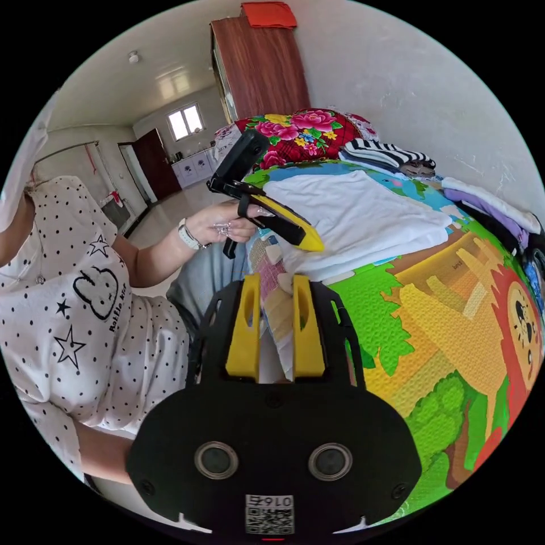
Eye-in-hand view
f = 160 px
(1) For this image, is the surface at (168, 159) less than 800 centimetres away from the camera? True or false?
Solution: true
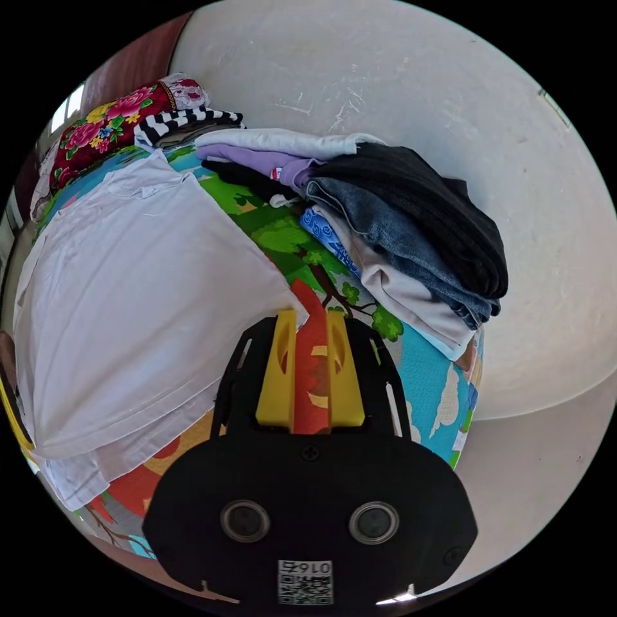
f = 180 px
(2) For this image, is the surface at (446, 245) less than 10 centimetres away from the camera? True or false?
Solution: false
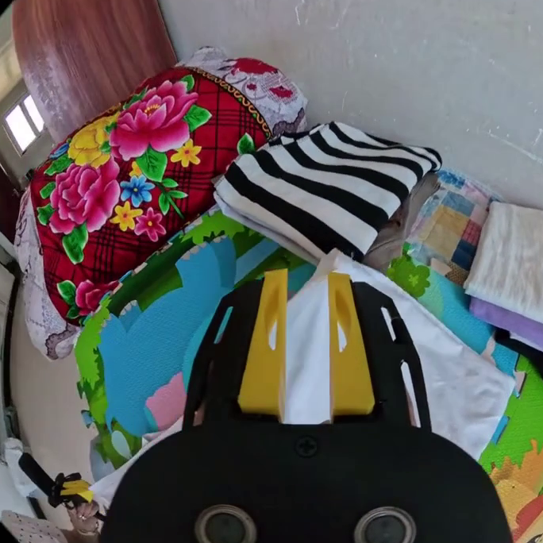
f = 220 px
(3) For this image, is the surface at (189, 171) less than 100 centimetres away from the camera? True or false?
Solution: true
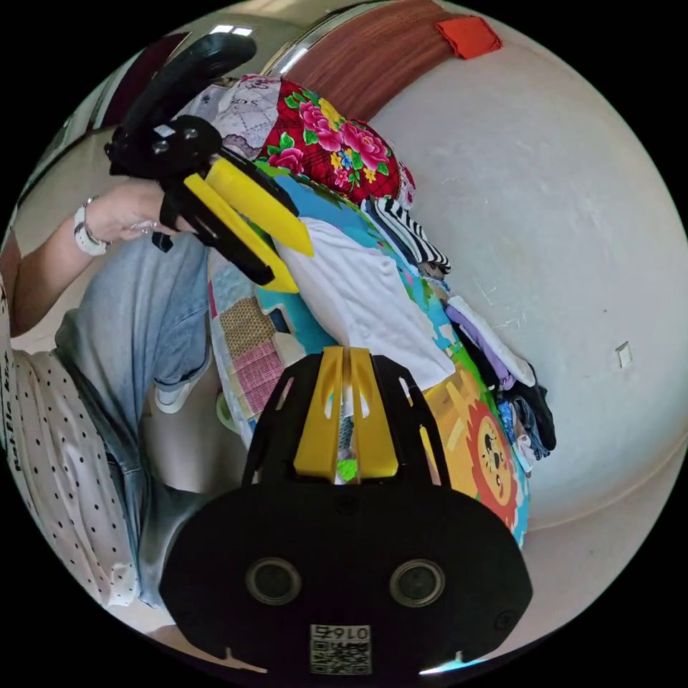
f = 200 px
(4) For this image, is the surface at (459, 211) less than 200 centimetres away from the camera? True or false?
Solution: true
